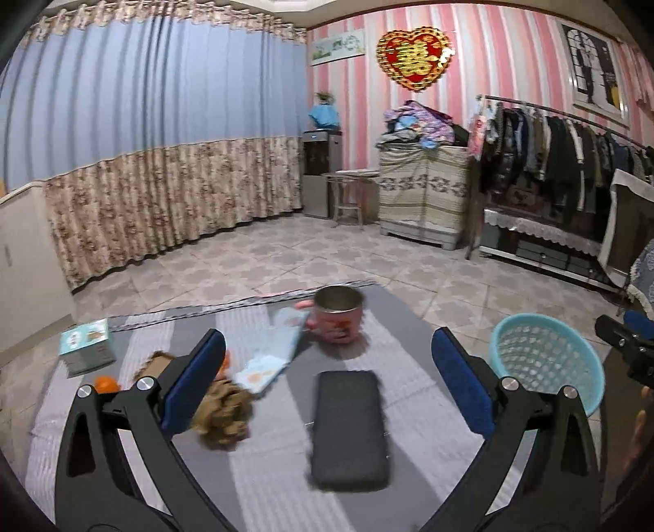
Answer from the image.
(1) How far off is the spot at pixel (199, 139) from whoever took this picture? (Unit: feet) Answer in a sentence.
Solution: Along the camera's viewing axis, the spot at pixel (199, 139) is 6 feet out.
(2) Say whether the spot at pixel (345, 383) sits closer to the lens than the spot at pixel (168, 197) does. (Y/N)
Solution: Y
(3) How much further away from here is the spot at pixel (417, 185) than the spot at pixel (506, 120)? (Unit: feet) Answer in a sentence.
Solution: The depth gap between the spot at pixel (506, 120) and the farther spot at pixel (417, 185) is 2 feet.
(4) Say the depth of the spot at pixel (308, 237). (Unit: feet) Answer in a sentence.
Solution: The camera is separated from the spot at pixel (308, 237) by 7 feet.
